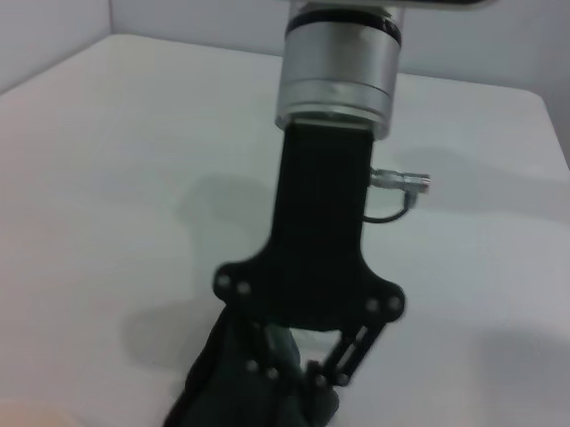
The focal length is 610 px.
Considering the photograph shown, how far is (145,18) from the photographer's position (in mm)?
867

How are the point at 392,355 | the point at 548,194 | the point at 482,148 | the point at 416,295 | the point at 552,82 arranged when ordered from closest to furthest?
1. the point at 392,355
2. the point at 416,295
3. the point at 548,194
4. the point at 482,148
5. the point at 552,82

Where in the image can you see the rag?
[242,415]

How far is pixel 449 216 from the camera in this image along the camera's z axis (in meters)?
0.525

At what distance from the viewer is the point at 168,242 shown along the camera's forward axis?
17.96 inches

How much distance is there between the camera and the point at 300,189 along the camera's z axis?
0.284m

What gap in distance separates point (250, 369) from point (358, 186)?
9.8 centimetres

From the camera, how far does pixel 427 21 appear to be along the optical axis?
2.615 feet

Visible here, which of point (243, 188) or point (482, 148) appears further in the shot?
point (482, 148)

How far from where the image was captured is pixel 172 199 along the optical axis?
1.675ft

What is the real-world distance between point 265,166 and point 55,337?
0.270 meters

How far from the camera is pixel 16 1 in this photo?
0.660 meters

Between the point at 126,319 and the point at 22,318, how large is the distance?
6.2 centimetres

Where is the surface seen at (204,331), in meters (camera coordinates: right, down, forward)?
(-0.050, 0.073, 0.379)

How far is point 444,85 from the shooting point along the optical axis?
0.808 metres

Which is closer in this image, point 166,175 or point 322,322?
point 322,322

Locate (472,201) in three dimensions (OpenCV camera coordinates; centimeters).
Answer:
(16.7, -1.1, 55.1)

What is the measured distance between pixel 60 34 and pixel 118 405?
22.38 inches
